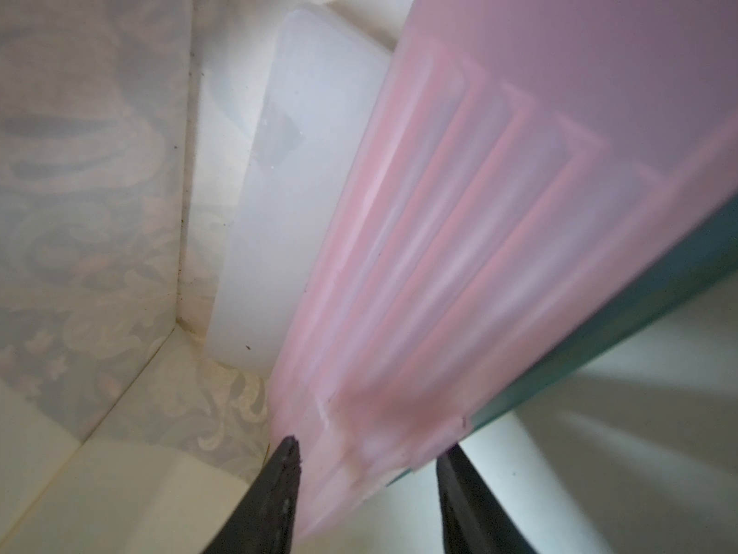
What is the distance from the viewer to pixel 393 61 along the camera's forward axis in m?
0.096

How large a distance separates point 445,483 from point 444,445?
0.033 feet

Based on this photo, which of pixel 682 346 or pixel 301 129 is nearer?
pixel 682 346

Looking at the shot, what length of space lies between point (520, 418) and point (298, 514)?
116 mm

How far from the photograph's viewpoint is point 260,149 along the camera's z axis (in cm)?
12.8

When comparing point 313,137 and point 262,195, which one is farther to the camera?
point 262,195

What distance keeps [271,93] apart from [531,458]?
5.94 inches

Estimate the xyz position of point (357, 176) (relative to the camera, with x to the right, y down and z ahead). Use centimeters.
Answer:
(-0.4, -3.4, 11.1)

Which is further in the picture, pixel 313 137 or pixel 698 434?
pixel 313 137

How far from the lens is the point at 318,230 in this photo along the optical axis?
142 millimetres

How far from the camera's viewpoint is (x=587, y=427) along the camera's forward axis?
0.093 metres

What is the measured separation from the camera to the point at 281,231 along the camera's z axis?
0.485 ft

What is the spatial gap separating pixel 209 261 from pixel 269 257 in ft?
0.136

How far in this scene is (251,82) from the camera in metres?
0.114

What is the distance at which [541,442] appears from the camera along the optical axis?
0.339 ft

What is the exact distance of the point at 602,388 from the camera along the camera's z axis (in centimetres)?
9.0

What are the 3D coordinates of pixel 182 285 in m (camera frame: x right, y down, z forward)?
(-0.114, 0.005, 0.189)

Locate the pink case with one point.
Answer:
(458, 240)
